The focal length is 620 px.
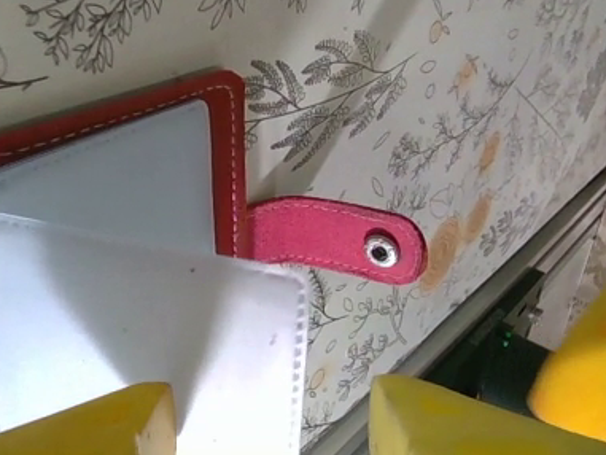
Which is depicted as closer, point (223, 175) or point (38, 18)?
point (38, 18)

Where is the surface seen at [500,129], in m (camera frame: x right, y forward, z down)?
(0.097, 0.310, -0.049)

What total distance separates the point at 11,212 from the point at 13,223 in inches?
0.42

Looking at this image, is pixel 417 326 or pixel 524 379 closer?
pixel 417 326

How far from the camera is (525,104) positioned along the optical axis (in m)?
0.327

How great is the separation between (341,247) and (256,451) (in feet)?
0.278

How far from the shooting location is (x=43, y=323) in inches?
3.75

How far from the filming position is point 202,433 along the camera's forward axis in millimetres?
94

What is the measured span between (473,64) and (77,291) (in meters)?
0.209

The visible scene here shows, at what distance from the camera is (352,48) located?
18.0 cm

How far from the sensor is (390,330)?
11.37 inches

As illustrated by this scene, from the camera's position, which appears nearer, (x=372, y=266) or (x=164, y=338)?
(x=164, y=338)

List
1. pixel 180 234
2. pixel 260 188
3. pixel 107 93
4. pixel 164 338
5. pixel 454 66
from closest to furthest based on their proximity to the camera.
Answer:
pixel 164 338, pixel 107 93, pixel 180 234, pixel 260 188, pixel 454 66

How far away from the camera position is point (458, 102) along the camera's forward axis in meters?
0.257

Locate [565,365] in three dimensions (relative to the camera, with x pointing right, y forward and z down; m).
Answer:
(0.048, 0.118, 0.025)

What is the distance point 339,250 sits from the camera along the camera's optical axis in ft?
0.570

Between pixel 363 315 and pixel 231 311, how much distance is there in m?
0.179

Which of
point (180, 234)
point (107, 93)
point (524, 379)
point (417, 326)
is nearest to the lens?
point (107, 93)

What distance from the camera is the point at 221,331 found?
0.085 metres

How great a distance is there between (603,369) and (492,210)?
0.238m

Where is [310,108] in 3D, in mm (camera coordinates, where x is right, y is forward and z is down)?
(2, 175, -34)

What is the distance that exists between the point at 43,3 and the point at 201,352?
0.064 metres

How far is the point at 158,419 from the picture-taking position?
3.26 inches
